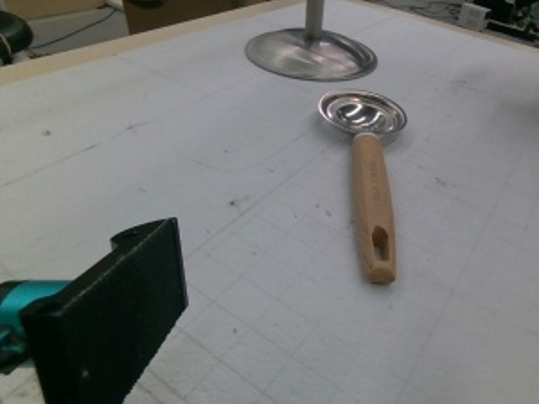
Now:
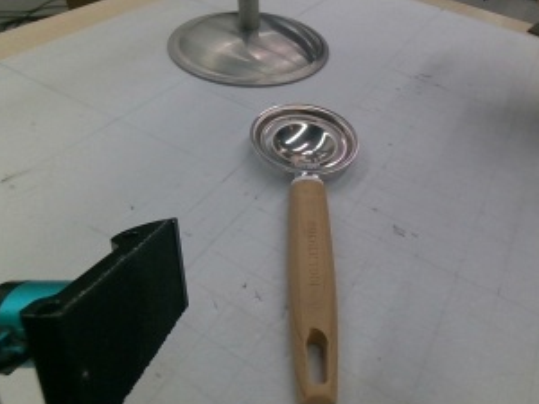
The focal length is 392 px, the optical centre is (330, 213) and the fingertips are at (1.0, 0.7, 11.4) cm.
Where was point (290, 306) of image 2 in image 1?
[355, 219]
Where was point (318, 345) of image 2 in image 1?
[378, 246]
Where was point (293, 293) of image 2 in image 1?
[359, 207]
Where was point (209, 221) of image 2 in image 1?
[287, 163]
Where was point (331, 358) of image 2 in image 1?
[392, 247]
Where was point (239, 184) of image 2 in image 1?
[309, 142]
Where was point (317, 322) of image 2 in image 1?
[379, 223]
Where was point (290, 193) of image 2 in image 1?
[351, 147]
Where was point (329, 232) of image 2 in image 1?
[385, 173]
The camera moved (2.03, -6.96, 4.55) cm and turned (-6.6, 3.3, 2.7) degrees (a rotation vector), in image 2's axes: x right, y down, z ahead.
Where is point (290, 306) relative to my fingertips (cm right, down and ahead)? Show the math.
Same point in image 1: (355, 219)
Lens distortion: small
With the camera's turn undone = (355, 219) rotated by (6.6, -3.3, -2.7) degrees = (332, 173)
Parallax in y = 173 - 306 = -133 px
Pixels from centre = 173 - 213 = -40 px
Depth = (focal length · move down - pixels from centre · move ahead) / parallax = (392 · (-6.96) - (-40) · 4.55) / (-133) = (-2728.32 - (-182)) / (-133) = -2546.32 / (-133) = 19.1 cm
Right of the camera = (x - centre x) · depth / focal length = (290 - 330) · 19.1 / 392 = -1.9 cm
Down from the camera = (y - centre y) · depth / focal length = (306 - 213) · 19.1 / 392 = 4.5 cm
Offset = (right, down, depth) - fingertips = (-1.9, 4.5, 19.1) - (1.0, 0.7, 11.4) = (-2.9, 3.8, 7.7) cm
Between the fingers? no
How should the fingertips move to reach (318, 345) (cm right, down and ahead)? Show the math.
Same point in image 1: (378, 246)
Lens distortion: small
With the camera's turn undone = (378, 246) rotated by (6.6, -3.3, -2.7) degrees = (356, 199)
Parallax in y = 199 - 345 = -146 px
Pixels from centre = 199 - 213 = -14 px
Depth = (focal length · move down - pixels from centre · move ahead) / parallax = (392 · (-6.96) - (-14) · 4.55) / (-146) = (-2728.32 - (-63.7)) / (-146) = -2664.62 / (-146) = 18.3 cm
Right of the camera = (x - centre x) · depth / focal length = (318 - 330) · 18.3 / 392 = -0.6 cm
Down from the camera = (y - centre y) · depth / focal length = (345 - 213) · 18.3 / 392 = 6.2 cm
Offset = (right, down, depth) - fingertips = (-0.6, 6.2, 18.3) - (1.0, 0.7, 11.4) = (-1.6, 5.5, 6.9) cm
Between the fingers? no
